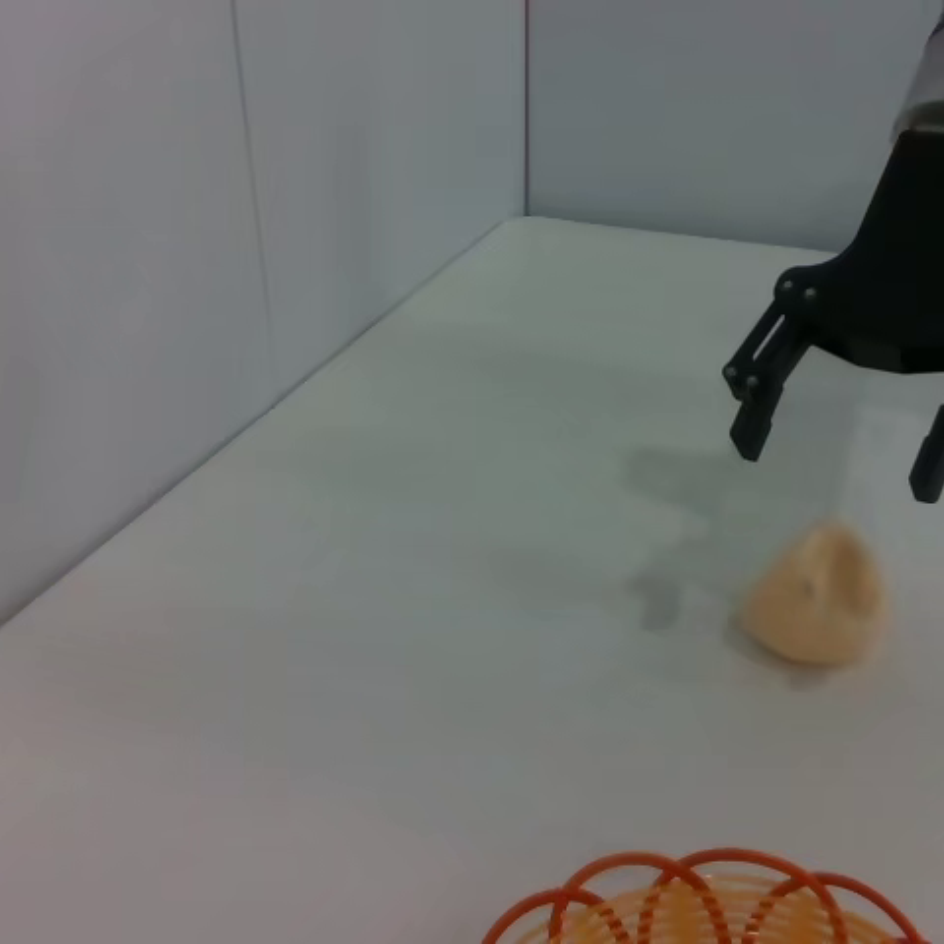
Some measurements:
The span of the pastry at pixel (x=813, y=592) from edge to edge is 5 cm.
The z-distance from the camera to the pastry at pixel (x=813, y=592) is 48 cm.
